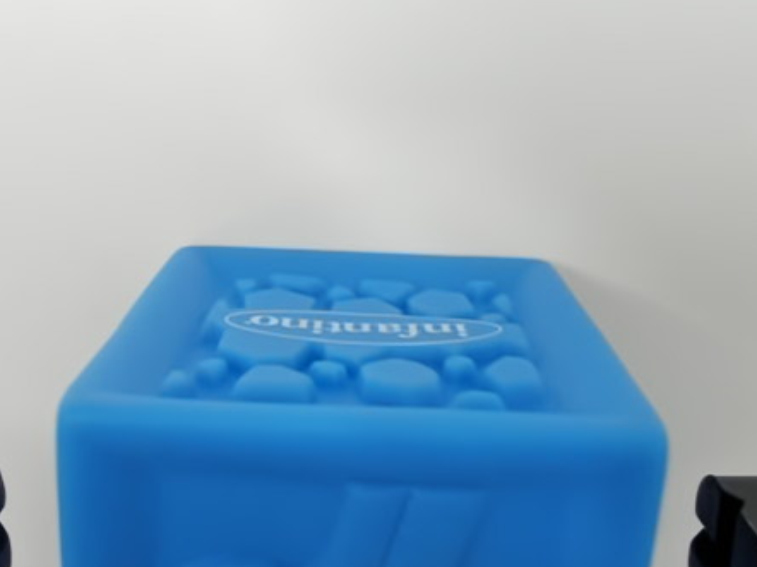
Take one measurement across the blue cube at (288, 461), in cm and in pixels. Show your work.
Actual size ~ 5.5 cm
Endpoints: (59, 461), (663, 461)
Size in the image = 663 - 59 = 604 px
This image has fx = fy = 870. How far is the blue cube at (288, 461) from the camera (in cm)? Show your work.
Depth = focal length * actual size / size in the image = 870 * 5.5 / 604 = 7.9 cm
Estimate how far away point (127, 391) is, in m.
0.082
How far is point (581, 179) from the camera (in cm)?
12.2
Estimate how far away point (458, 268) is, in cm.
12.2
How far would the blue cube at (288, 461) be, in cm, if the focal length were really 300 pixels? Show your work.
Depth = focal length * actual size / size in the image = 300 * 5.5 / 604 = 2.7 cm
